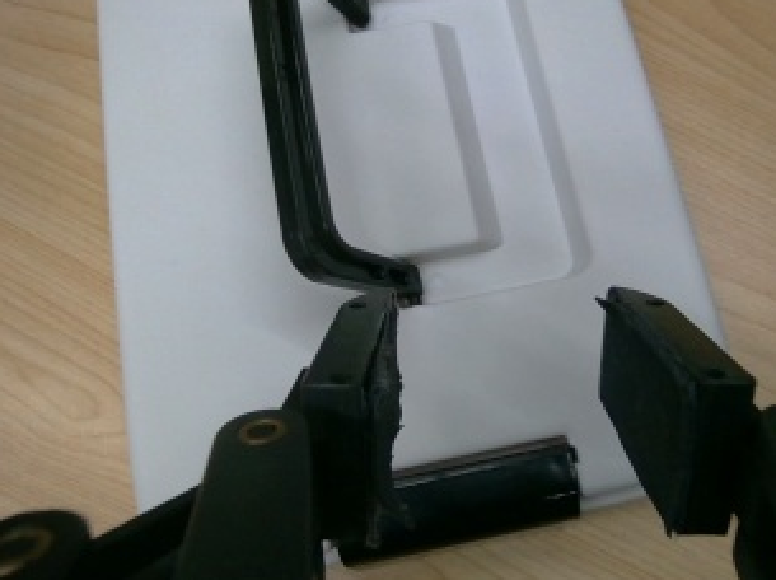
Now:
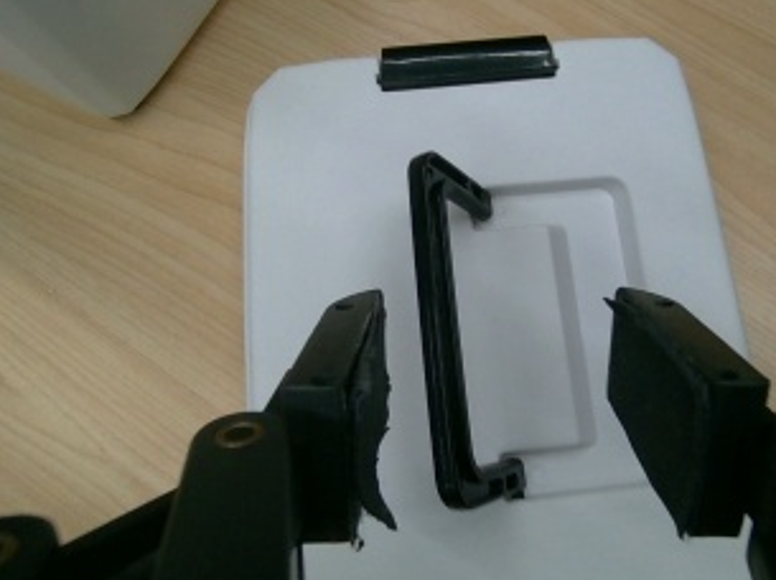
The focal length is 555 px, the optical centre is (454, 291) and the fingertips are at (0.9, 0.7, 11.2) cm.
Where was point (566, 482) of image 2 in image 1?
[470, 287]
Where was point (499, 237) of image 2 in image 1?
[380, 38]
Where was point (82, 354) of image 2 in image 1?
out of view
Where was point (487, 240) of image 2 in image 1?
[365, 42]
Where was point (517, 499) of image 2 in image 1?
[414, 304]
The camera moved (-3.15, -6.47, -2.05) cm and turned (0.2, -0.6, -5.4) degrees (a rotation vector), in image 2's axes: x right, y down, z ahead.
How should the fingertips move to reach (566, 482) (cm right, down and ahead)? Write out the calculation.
Match in image 1: (470, 287)
Lens distortion: small
Without the rotation = (470, 287) rotated by (-0.2, 0.6, 5.4) degrees = (476, 291)
Shift in y = 291 - 482 = -191 px
Pixels from centre = 291 - 291 = 0 px
Depth = (focal length * move down - pixels from centre * move ahead) / shift = (555 * (-6.47) - 0 * (-2.05)) / (-191) = (-3590.85 - 0) / (-191) = -3590.85 / (-191) = 18.8 cm
Right of the camera = (x - centre x) * depth / focal length = (566 - 454) * 18.8 / 555 = 3.8 cm
Down from the camera = (y - centre y) * depth / focal length = (482 - 291) * 18.8 / 555 = 6.5 cm
From the fingertips = (right, down, depth) - fingertips = (3.8, 6.5, 18.8) - (0.9, 0.7, 11.2) = (2.9, 5.8, 7.6) cm
Is that point where the fingertips would close? no
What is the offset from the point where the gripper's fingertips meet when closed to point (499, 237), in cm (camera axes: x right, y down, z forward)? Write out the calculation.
Match in image 1: (380, 38)
Lens distortion: small
Without the rotation = (380, 38) rotated by (-0.2, 0.6, 5.4) degrees = (410, 35)
Shift in y = 35 - 237 = -202 px
Pixels from centre = 35 - 291 = -256 px
Depth = (focal length * move down - pixels from centre * move ahead) / shift = (555 * (-6.47) - (-256) * (-2.05)) / (-202) = (-3590.85 - 524.8) / (-202) = -4115.65 / (-202) = 20.4 cm
Right of the camera = (x - centre x) * depth / focal length = (499 - 454) * 20.4 / 555 = 1.7 cm
Down from the camera = (y - centre y) * depth / focal length = (237 - 291) * 20.4 / 555 = -2.0 cm
From the fingertips = (right, down, depth) - fingertips = (1.7, -2.0, 20.4) - (0.9, 0.7, 11.2) = (0.8, -2.7, 9.2) cm
Is that point where the fingertips would close? no
